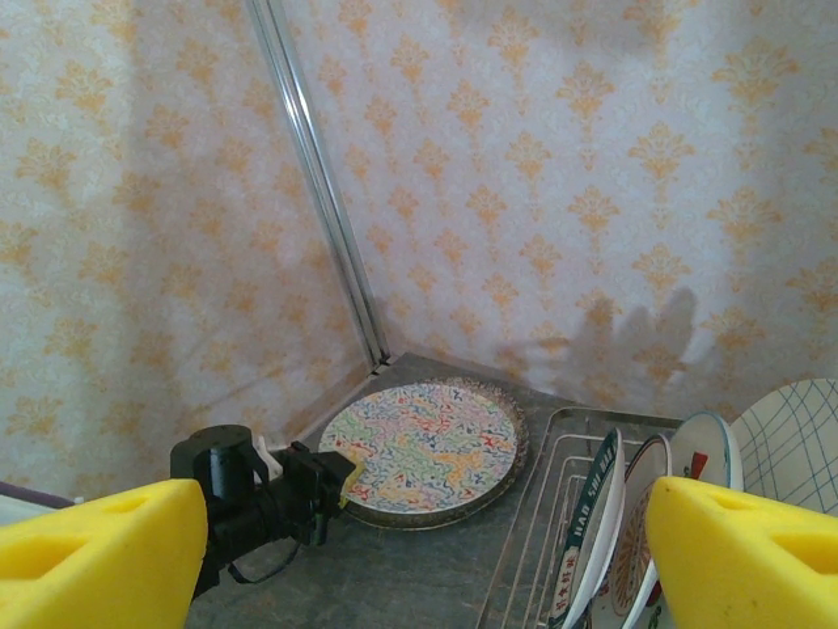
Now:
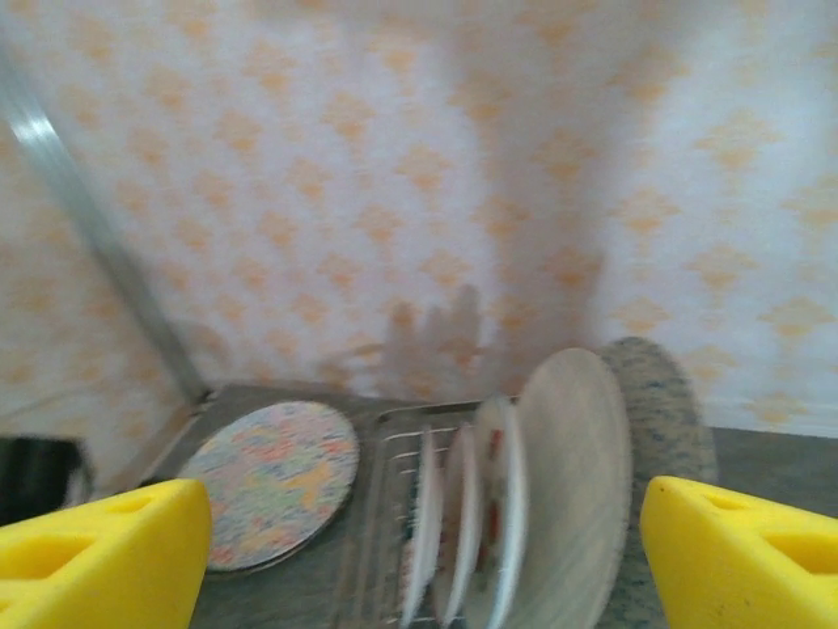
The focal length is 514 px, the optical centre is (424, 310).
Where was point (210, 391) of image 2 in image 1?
[389, 355]
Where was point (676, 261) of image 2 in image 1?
out of view
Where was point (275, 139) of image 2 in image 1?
[504, 112]
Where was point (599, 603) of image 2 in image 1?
out of view
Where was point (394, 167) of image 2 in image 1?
[627, 148]
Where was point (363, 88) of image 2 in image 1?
[610, 60]
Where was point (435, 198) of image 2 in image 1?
[668, 187]
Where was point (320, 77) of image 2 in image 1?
[564, 48]
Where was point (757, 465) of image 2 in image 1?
out of view
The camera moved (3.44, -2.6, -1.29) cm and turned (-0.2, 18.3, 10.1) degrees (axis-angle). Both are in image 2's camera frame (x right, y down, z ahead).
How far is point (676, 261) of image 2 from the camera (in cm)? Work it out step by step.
Same point in image 1: out of view, so can't triangulate
Depth ≈ 50.6 cm
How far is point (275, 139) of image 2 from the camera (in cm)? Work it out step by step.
Same point in image 1: (504, 112)
Lens distortion: small
With the camera's turn undone = (504, 112) rotated by (0.2, -18.3, -10.1) degrees = (302, 111)
Disparity in y = 111 - 139 = -28 px
Pixels from centre = 111 - 310 = -199 px
Depth = (focal length × move down - pixels from centre × move ahead) / disparity = (514 × (-2.6) - (-199) × (-1.29)) / (-28) = (-1336.4 - 256.71) / (-28) = -1593.11 / (-28) = 56.9 cm
